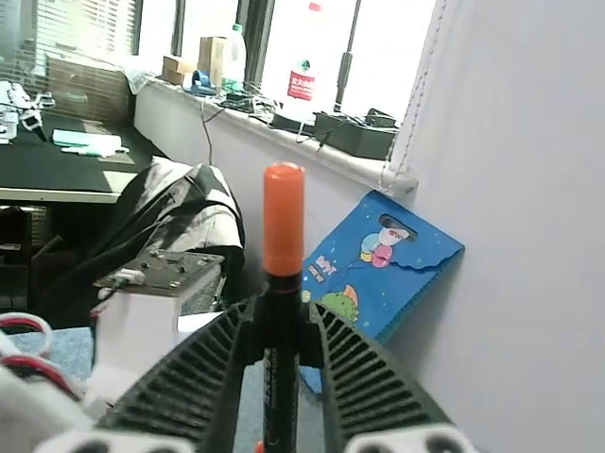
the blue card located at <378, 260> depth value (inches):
22
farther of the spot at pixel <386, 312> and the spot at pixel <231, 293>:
spot at pixel <231, 293>
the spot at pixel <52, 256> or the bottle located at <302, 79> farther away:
spot at pixel <52, 256>
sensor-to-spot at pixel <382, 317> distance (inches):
21
